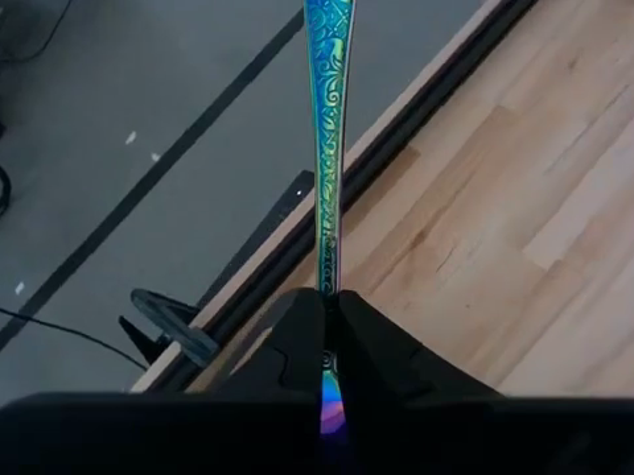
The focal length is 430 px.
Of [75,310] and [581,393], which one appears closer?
[581,393]

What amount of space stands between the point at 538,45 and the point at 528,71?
30 mm

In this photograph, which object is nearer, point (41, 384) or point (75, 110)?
point (41, 384)

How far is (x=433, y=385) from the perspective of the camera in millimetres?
62

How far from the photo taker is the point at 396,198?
381 millimetres

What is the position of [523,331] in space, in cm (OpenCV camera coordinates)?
(15.1, 6.9, 31.9)

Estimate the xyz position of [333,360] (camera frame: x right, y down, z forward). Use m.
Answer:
(0.004, 0.028, 0.098)

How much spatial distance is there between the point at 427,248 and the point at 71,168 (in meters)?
1.716

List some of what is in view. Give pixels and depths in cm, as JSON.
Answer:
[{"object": "teal handle", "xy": [330, 119], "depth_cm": 10.2}]

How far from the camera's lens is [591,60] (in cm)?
37.9

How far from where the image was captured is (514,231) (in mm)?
345

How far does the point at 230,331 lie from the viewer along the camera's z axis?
0.369 metres

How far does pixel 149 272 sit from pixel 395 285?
1.242 meters

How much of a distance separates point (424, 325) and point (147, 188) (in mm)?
1419

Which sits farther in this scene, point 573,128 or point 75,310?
point 75,310

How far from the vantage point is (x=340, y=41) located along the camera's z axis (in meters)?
0.101

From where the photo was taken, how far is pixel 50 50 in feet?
6.449

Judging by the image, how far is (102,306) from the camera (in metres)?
1.428
